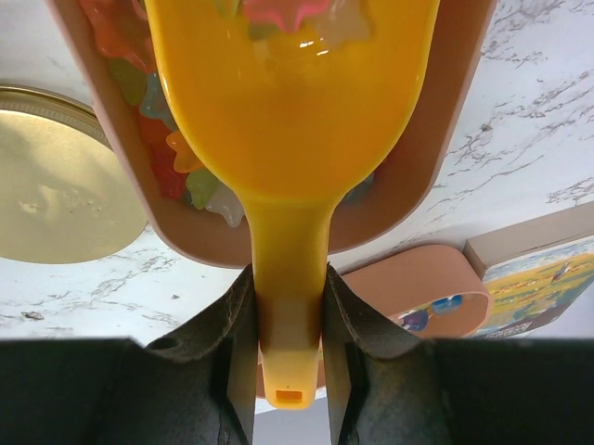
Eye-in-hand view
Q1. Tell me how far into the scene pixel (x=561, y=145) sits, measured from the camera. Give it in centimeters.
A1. 20.3 centimeters

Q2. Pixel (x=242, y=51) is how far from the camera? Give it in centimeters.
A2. 9.1 centimeters

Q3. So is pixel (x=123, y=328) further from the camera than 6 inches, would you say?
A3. yes

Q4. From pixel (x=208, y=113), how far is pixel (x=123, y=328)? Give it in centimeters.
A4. 21.3 centimeters

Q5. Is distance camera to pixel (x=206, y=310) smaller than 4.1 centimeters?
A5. no

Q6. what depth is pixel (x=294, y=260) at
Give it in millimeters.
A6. 108 millimeters

